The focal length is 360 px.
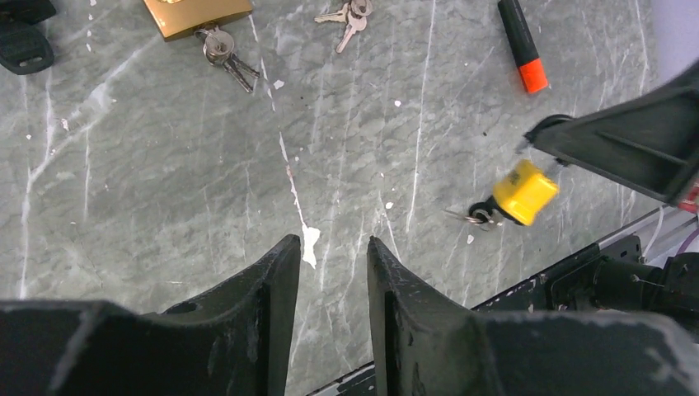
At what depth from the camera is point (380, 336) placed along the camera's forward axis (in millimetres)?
102

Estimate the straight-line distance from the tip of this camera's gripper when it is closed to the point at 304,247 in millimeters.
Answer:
150

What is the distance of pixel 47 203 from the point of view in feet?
0.723

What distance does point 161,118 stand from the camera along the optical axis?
9.73 inches

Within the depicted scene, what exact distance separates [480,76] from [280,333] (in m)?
0.353

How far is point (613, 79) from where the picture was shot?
0.483 meters

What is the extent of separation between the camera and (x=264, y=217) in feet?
0.918

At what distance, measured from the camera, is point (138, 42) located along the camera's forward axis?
240 mm

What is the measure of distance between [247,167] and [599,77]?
1.560 ft

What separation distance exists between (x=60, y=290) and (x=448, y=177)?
324 millimetres

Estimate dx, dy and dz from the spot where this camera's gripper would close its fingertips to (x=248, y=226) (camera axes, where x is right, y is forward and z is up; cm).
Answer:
(-7.1, 12.5, -0.3)

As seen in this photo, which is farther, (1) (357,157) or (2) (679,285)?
(2) (679,285)

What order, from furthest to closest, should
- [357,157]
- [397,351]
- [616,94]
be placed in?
[616,94], [357,157], [397,351]

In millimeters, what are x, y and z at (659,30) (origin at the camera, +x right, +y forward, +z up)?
(496, 563, 270)

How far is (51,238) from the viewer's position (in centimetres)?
22.2

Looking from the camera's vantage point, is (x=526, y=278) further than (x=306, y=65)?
Yes

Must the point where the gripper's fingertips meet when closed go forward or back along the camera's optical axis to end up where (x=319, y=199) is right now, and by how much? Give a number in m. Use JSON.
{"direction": "forward", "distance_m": 0.150}

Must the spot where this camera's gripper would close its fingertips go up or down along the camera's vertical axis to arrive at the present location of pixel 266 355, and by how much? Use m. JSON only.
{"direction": "down", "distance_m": 0.023}

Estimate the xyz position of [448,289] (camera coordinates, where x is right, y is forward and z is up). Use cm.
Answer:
(10.1, 36.2, -9.1)

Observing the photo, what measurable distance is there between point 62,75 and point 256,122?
0.123 metres

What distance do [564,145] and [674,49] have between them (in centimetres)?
52.6

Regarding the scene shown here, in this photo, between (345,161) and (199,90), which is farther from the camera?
(345,161)

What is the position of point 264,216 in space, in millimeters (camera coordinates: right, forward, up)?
(-66, 280, -13)

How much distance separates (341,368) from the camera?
0.312 meters

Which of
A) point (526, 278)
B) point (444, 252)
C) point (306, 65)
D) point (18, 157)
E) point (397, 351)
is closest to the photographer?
point (397, 351)

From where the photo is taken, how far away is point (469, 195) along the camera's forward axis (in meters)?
0.372

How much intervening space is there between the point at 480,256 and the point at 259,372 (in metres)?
0.337
